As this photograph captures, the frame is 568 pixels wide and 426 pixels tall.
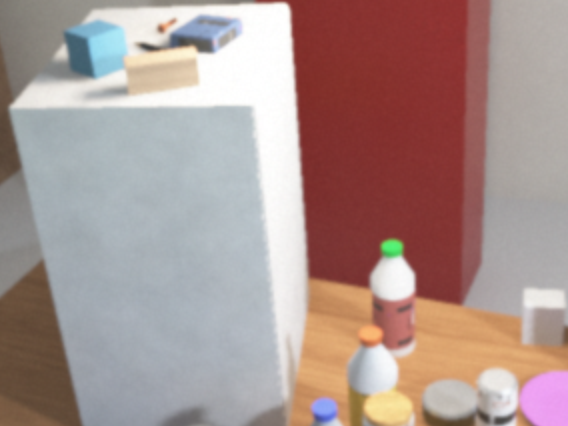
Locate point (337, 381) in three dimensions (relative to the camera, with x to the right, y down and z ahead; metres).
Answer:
(0.083, 0.263, 1.520)

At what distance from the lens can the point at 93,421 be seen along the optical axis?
1.441 m

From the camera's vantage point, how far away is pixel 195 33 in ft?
4.274

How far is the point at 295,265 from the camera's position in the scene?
4.990 ft

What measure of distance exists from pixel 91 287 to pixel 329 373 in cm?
42.9

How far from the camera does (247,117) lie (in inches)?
45.58

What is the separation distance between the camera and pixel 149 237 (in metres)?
1.262

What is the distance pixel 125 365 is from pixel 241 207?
0.321m

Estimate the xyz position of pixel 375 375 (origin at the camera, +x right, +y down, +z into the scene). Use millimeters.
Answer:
(123, 218, 1307)

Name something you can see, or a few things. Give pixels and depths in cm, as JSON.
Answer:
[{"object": "box", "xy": [543, 317], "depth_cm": 152.9}, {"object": "bottle", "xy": [393, 301], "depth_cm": 150.3}, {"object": "block", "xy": [163, 71], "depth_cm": 118.6}]

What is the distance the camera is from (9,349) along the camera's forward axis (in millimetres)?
1655

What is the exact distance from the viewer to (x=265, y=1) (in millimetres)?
2852

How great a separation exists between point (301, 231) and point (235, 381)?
0.326 m

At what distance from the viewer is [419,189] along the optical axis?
9.708 feet
